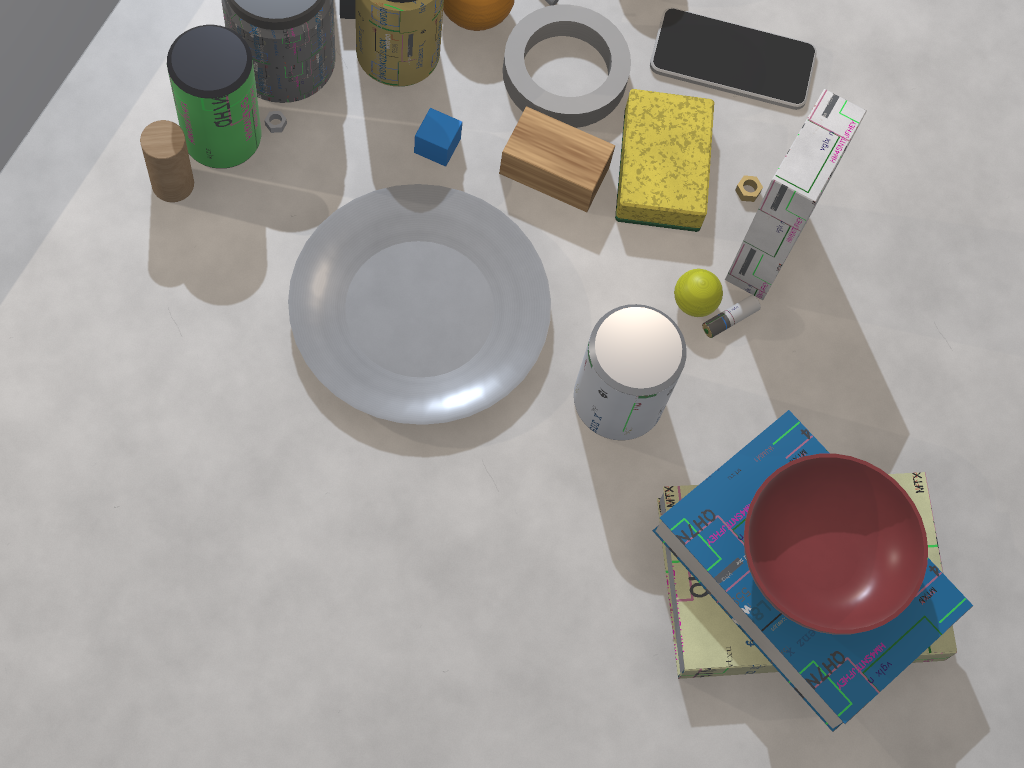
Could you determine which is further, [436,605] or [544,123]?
[544,123]

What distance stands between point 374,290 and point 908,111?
0.501 metres

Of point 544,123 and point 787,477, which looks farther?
point 544,123

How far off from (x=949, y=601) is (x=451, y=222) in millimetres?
499

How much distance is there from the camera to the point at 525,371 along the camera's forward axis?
1.334 meters

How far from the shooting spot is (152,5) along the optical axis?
1450mm

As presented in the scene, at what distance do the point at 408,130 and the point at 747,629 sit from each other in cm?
51.0

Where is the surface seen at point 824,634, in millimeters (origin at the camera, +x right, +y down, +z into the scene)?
(229, 184, 1226)

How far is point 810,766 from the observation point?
125.7cm

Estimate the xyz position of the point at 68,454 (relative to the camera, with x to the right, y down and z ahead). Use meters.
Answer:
(-0.345, 0.055, 1.299)

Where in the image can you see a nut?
(750,182)

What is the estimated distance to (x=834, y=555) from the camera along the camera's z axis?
1.244 m

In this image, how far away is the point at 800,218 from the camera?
125.7cm

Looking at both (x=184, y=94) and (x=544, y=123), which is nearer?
(x=184, y=94)

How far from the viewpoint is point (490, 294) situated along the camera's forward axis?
1372mm

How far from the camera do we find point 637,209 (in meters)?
1.384

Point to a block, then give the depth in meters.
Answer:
(556, 159), 1.381 meters

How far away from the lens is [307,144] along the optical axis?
141.3cm

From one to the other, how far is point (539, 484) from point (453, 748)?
21.7 centimetres
